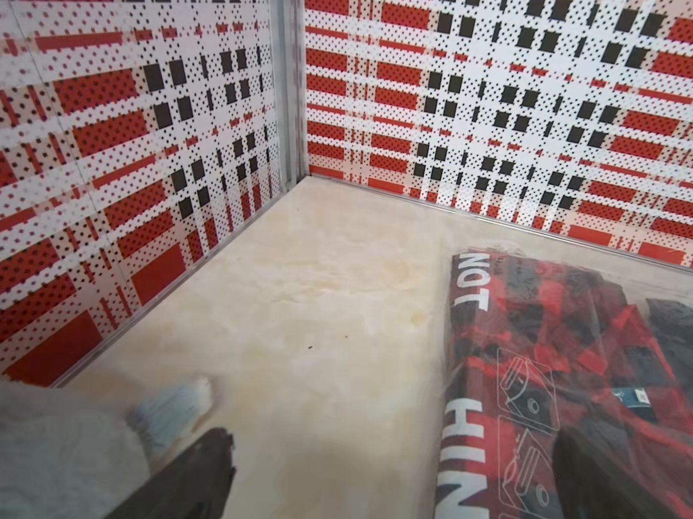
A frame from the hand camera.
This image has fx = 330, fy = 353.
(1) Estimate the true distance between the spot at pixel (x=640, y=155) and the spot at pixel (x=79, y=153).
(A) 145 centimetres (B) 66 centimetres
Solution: (B) 66 centimetres
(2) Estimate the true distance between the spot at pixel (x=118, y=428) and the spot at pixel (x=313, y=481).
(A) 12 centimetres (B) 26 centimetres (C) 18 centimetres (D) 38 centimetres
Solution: (A) 12 centimetres
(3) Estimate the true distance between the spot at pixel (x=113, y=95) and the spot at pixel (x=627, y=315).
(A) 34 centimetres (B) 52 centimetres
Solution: (B) 52 centimetres
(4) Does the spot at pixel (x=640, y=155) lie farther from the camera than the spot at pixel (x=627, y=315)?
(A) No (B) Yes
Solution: (B) Yes
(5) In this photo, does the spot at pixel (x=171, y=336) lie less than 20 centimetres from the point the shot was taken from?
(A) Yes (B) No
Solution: (B) No
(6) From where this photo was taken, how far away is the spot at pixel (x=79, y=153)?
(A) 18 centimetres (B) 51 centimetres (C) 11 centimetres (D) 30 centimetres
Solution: (D) 30 centimetres
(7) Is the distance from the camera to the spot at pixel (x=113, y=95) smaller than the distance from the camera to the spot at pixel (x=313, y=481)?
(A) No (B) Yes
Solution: (A) No
